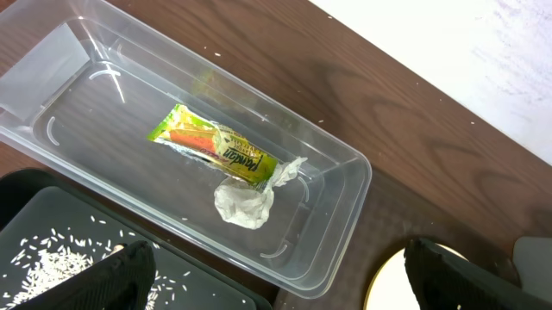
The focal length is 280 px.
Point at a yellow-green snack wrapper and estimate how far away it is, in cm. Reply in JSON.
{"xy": [210, 140], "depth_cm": 30.0}
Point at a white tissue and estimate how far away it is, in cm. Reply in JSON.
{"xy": [242, 203], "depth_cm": 28.4}
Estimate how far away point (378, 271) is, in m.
0.338
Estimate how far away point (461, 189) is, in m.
0.407
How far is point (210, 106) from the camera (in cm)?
32.2
